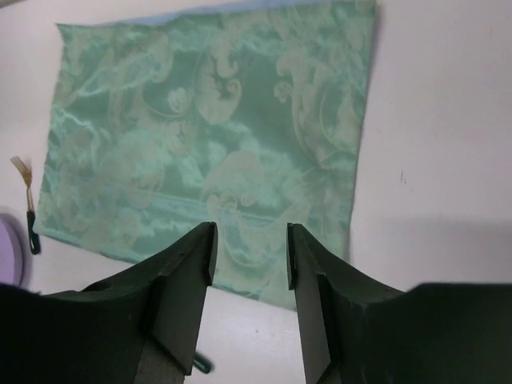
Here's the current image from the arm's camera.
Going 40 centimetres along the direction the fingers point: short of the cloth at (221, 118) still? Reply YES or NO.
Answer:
NO
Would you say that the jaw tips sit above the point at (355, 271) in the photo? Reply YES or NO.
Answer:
YES
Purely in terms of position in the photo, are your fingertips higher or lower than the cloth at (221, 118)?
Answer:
lower
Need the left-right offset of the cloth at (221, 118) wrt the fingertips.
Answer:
2.1 inches left
